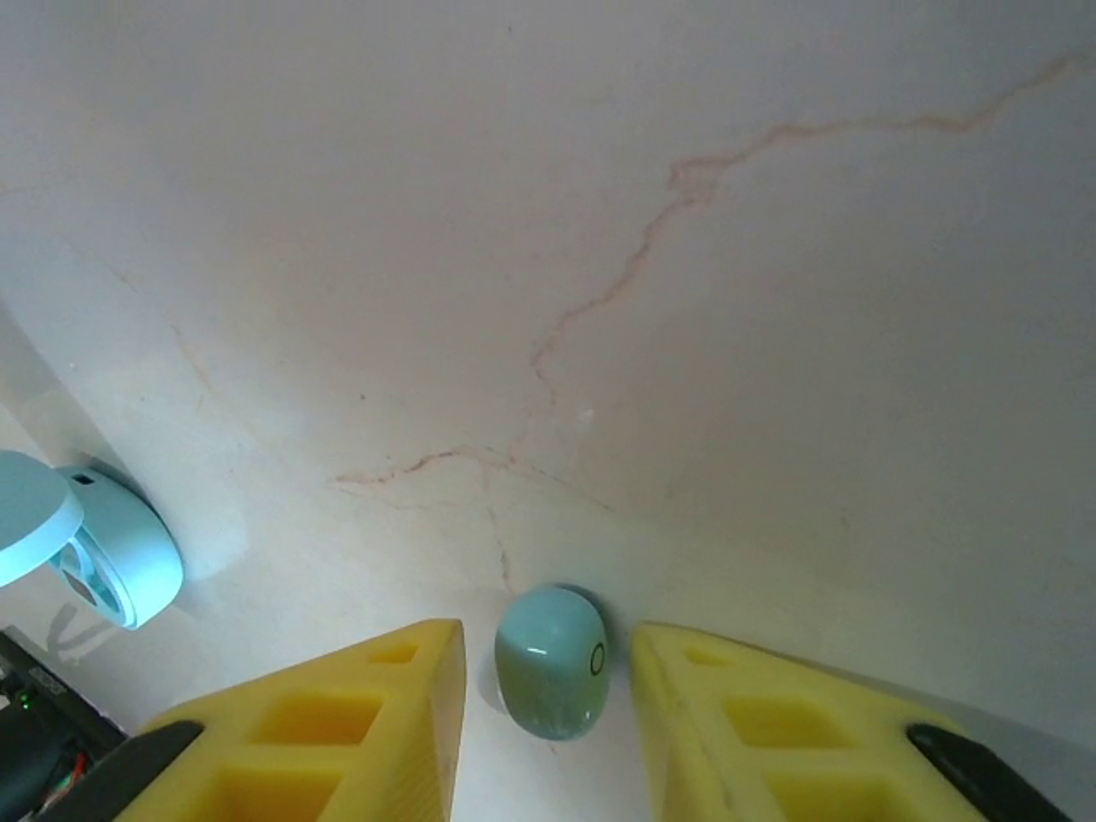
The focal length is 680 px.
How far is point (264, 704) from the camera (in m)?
0.067
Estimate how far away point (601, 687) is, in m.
0.089
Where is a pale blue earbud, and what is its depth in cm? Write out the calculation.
Position in the image: (552, 661)
Edge pixels: (552, 584), (552, 740)
Span in the image = 740 - 584 = 156 px
Actual span ≈ 2.0 cm
Depth = focal length * actual span / span in the image = 680 * 2.0 / 156 = 8.7 cm
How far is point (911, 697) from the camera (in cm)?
7.0
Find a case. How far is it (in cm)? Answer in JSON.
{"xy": [112, 555], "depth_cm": 16.6}
